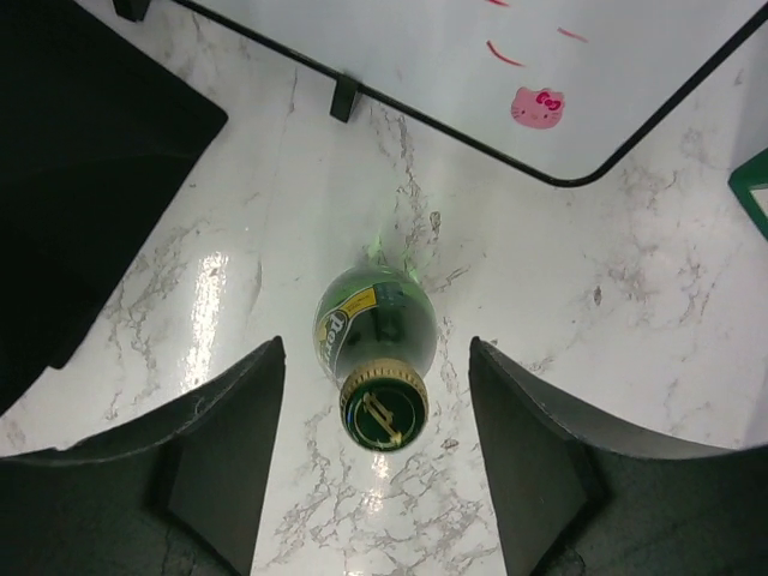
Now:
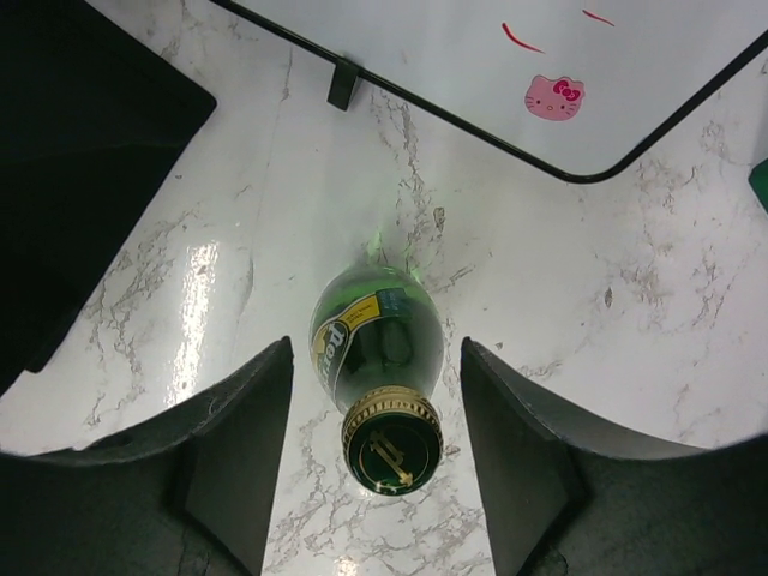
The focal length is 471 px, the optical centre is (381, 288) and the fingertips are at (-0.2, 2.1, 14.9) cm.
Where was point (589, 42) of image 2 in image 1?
[567, 57]
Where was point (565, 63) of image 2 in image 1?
[546, 75]
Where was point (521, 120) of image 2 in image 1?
[508, 129]
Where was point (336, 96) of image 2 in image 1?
[338, 109]
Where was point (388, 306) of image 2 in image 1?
[384, 297]
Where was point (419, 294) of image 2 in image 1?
[415, 289]
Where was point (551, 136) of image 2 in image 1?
[536, 143]
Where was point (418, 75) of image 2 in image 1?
[412, 89]
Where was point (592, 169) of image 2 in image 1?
[576, 174]
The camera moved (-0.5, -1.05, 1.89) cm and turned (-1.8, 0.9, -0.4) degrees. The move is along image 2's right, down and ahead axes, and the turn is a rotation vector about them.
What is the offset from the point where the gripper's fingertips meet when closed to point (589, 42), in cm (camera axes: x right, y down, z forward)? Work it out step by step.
Match in image 1: (567, 57)
Lens distortion: small
Without the rotation = (567, 57) rotated by (1.8, -0.9, 0.4) degrees = (563, 41)
Shift in x = 563 − 589 = -26 px
Pixels from centre = 563 − 381 = 182 px
Depth = (focal length × move right − pixels from centre × move ahead) / shift = (471 × (-0.5) − 182 × 1.89) / (-26) = (-235.5 − 343.98) / (-26) = -579.48 / (-26) = 22.3 cm
Right of the camera ≈ 10.0 cm
Down from the camera ≈ -11.8 cm
From the fingertips = (right, down, depth) − fingertips = (10.0, -11.8, 22.3) − (-0.2, 2.1, 14.9) = (10.2, -13.9, 7.4) cm
Between the fingers? no
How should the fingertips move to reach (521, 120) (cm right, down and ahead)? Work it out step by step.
Match in image 1: (508, 129)
Lens distortion: small
Without the rotation = (508, 129) rotated by (1.8, -0.9, 0.4) degrees = (503, 114)
Shift in x = 503 − 521 = -18 px
Pixels from centre = 503 − 381 = 122 px
Depth = (focal length × move right − pixels from centre × move ahead) / shift = (471 × (-0.5) − 122 × 1.89) / (-18) = (-235.5 − 230.58) / (-18) = -466.08 / (-18) = 25.9 cm
Right of the camera = (x − centre x) × depth / focal length = (521 − 381) × 25.9 / 471 = 7.7 cm
Down from the camera = (y − centre y) × depth / focal length = (120 − 288) × 25.9 / 471 = -9.2 cm
From the fingertips = (right, down, depth) − fingertips = (7.7, -9.2, 25.9) − (-0.2, 2.1, 14.9) = (7.9, -11.3, 11.0) cm
Between the fingers? no
